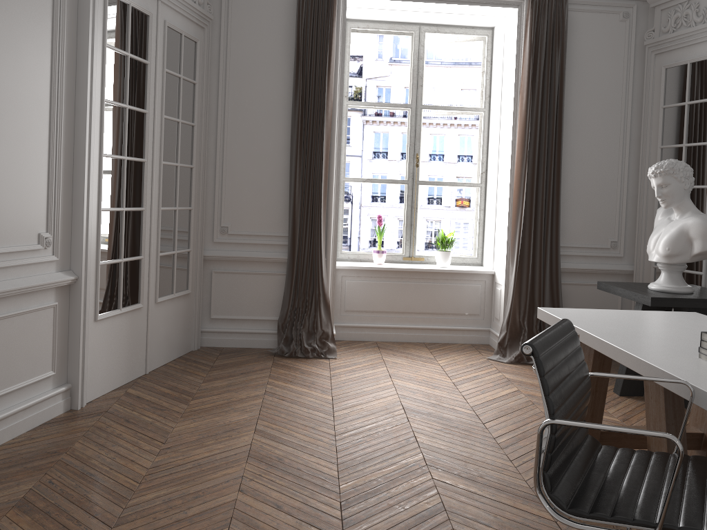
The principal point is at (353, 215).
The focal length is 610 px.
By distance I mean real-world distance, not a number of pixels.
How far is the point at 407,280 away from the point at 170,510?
343cm

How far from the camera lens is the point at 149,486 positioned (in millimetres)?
2685

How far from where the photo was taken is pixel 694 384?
77.2 inches

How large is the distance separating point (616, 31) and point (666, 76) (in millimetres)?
606

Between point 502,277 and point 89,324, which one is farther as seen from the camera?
point 502,277

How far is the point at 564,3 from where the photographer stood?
518 cm

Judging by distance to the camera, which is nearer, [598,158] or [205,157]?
[205,157]

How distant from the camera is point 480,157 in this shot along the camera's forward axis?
20.0 feet

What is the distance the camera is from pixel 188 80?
472 centimetres

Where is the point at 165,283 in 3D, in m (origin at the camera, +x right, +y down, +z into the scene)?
(-1.40, 0.51, 4.54)

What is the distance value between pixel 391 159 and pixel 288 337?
4330 millimetres

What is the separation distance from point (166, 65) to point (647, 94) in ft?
13.0

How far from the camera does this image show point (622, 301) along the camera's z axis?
17.7 feet

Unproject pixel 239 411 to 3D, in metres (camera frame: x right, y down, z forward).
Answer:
(-0.68, 1.17, 3.65)

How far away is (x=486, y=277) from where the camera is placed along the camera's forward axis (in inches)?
223

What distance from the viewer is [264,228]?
17.0ft

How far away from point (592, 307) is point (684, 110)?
1806mm

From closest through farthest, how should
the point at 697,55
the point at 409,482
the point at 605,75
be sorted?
1. the point at 409,482
2. the point at 697,55
3. the point at 605,75

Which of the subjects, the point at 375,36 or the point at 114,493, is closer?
the point at 114,493

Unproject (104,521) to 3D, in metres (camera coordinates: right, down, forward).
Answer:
(-0.97, 1.20, 2.39)

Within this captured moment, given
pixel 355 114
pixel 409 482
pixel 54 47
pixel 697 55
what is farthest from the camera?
pixel 355 114

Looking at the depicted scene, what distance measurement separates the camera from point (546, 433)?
1.66 metres

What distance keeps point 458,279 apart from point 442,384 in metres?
1.46
